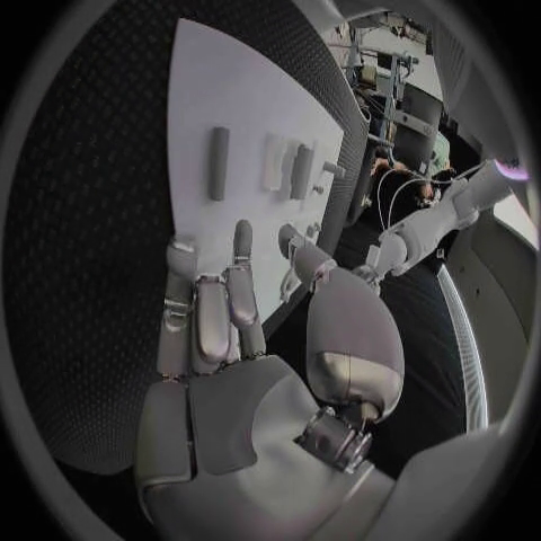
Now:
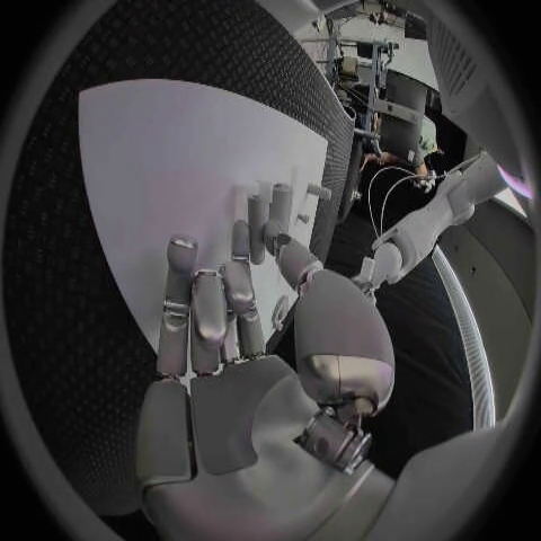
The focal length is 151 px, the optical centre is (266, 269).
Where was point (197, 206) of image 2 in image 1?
[241, 135]
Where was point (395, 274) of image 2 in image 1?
[399, 265]
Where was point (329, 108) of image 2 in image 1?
[346, 103]
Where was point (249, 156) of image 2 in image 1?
[281, 115]
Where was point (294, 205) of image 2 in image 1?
[313, 171]
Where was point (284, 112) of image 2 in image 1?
[309, 92]
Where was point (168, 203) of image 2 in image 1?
[222, 121]
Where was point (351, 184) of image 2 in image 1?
[362, 189]
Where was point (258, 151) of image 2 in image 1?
[288, 114]
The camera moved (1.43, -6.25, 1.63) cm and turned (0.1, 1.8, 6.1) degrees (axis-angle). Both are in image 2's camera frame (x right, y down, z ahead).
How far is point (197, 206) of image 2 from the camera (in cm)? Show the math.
Same point in image 1: (241, 135)
Lens distortion: too large to triangulate
Depth ≈ 10.8 cm
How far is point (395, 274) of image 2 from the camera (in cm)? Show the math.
Same point in image 1: (399, 265)
Lens distortion: too large to triangulate
Depth ≈ 30.0 cm
